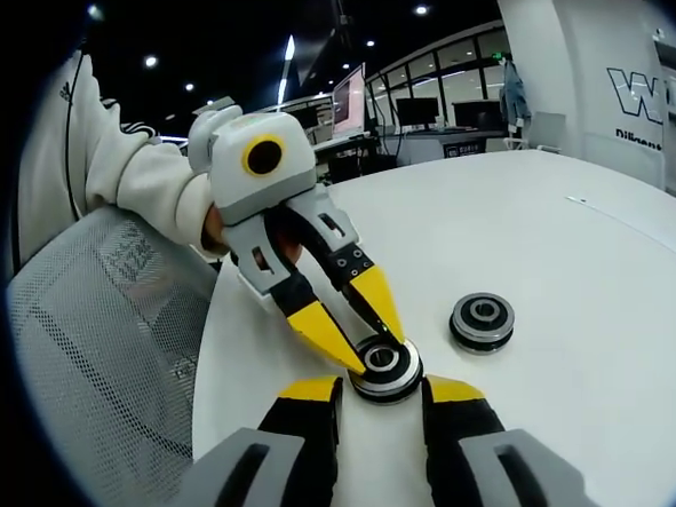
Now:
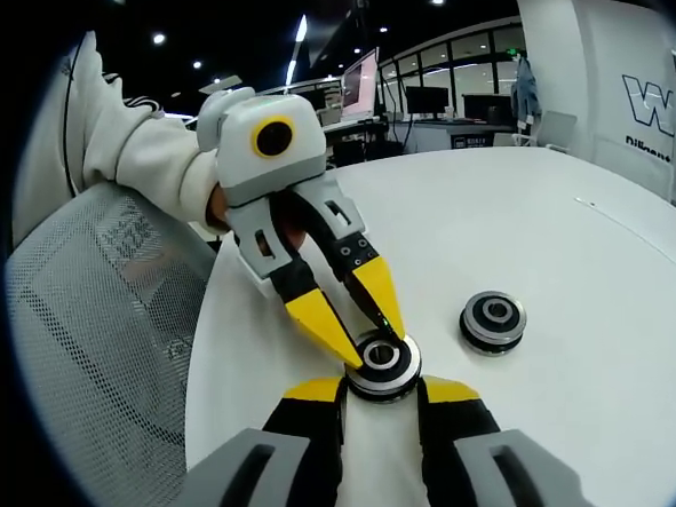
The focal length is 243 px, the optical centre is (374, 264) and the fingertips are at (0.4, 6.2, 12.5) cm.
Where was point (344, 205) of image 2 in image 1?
[337, 217]
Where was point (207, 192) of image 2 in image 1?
[202, 214]
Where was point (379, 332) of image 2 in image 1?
[379, 337]
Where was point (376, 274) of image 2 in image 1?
[373, 282]
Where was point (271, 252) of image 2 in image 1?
[269, 267]
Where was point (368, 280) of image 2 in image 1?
[366, 289]
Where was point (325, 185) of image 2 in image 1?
[317, 199]
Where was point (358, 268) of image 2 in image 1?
[355, 278]
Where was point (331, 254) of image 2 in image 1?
[328, 266]
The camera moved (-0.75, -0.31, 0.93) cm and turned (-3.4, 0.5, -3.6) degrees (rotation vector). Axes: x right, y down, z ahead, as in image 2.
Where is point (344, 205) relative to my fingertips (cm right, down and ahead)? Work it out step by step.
In image 1: (337, 217)
Lens distortion: small
With the camera's turn undone = (337, 217) rotated by (3.4, -0.5, 3.6) degrees = (338, 199)
Shift in x = 338 − 344 = -6 px, too small to triangulate
Estimated depth ≈ 15.1 cm
Right of the camera = (x − centre x) × depth / focal length = (344 − 374) × 15.1 / 243 = -1.9 cm
Down from the camera = (y − centre y) × depth / focal length = (205 − 264) × 15.1 / 243 = -3.7 cm
Offset = (right, down, depth) − fingertips = (-1.9, -3.7, 15.1) − (0.4, 6.2, 12.5) = (-2.3, -9.9, 2.6) cm
Between the fingers? no
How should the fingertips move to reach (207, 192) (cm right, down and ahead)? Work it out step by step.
In image 1: (202, 214)
Lens distortion: too large to triangulate
Estimated depth ≈ 17.1 cm
Right of the camera ≈ -14.7 cm
Down from the camera ≈ -6.3 cm
Offset = (right, down, depth) − fingertips = (-14.7, -6.3, 17.1) − (0.4, 6.2, 12.5) = (-15.1, -12.5, 4.6) cm
Between the fingers? no
